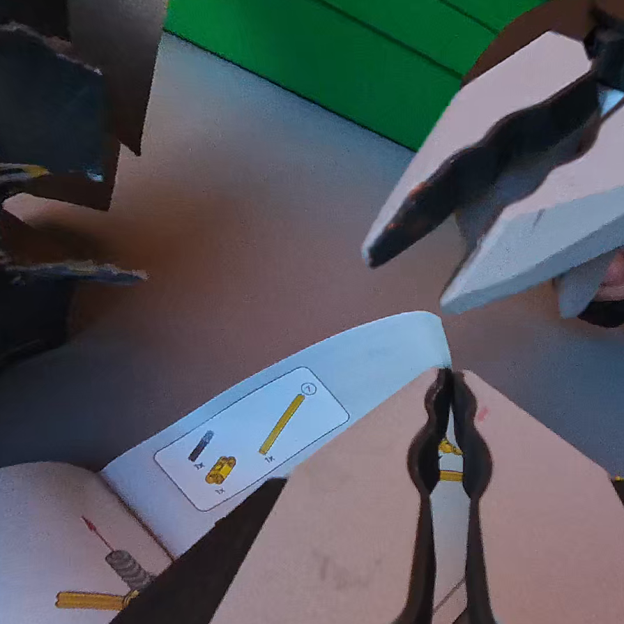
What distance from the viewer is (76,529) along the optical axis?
0.456 feet

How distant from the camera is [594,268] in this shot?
16.3 centimetres

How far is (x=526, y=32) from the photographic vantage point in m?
0.189

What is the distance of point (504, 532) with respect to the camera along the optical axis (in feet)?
0.246

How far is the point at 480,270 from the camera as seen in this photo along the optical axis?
0.136 metres

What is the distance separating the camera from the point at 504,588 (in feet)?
0.216
